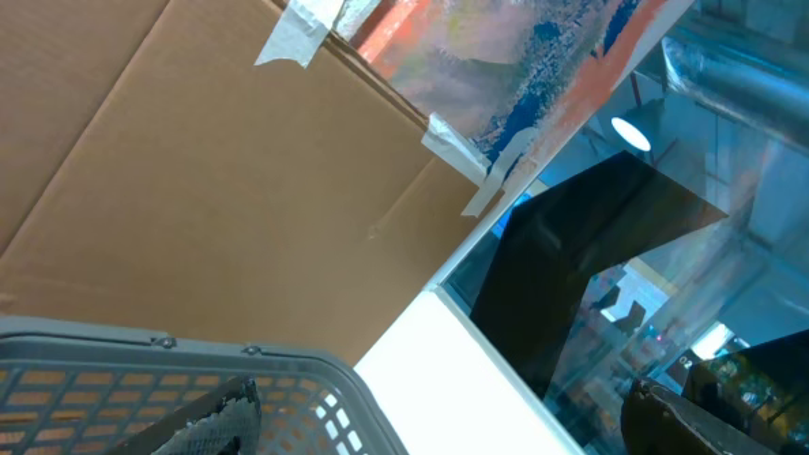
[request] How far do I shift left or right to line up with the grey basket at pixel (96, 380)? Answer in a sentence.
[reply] The TCP must translate sideways to align with the grey basket, by 0.306 m to the left.
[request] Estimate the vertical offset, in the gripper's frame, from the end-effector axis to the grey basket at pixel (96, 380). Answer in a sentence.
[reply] For the arm to point straight at the grey basket at pixel (96, 380), its up/down shift in the end effector's frame is 0.207 m down.
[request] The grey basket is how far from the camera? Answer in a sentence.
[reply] From the lens, the grey basket is about 0.390 m away.
